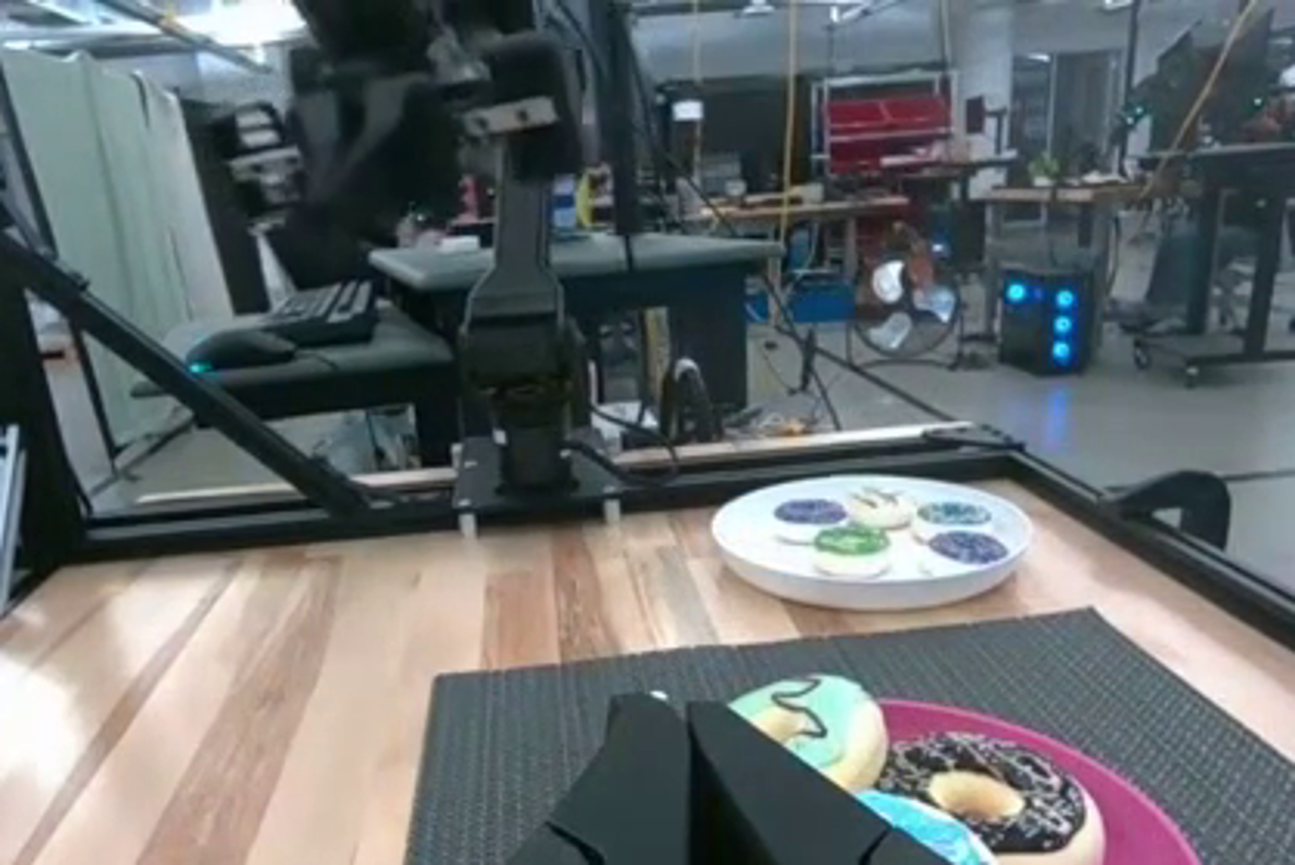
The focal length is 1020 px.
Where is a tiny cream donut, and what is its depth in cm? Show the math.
Pixel: (853, 547)
Edge pixels: (813, 553), (890, 553)
Size in pixels = 890 − 813 = 77 px
Actual size ≈ 4.5 cm
Distance = focal length × actual size / size in pixels = 1020 × 4.5 / 77 = 59.6 cm
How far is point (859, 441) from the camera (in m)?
0.828
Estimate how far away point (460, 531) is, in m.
0.752
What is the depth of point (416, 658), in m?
0.555
